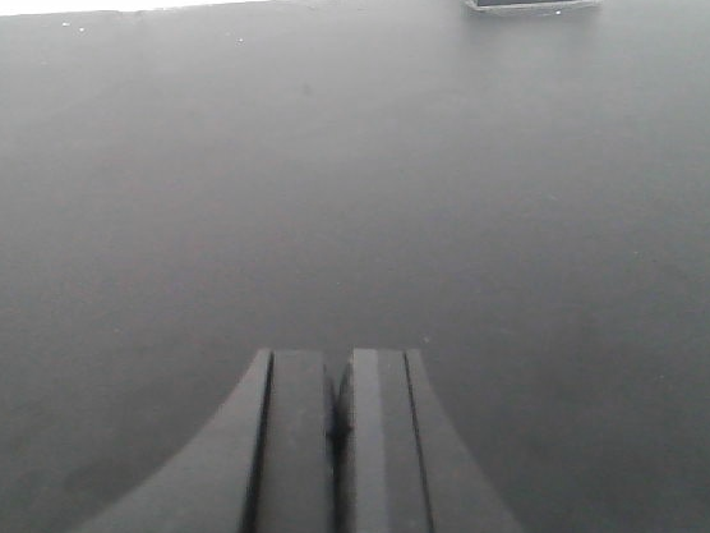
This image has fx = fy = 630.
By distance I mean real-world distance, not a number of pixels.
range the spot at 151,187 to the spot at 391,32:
0.369 metres.
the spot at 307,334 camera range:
0.349 metres.
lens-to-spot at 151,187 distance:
0.451 metres.
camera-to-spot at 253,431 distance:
0.090 metres.
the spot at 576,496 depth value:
0.255 metres.
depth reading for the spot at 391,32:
0.695 metres.
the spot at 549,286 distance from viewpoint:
0.335 metres.
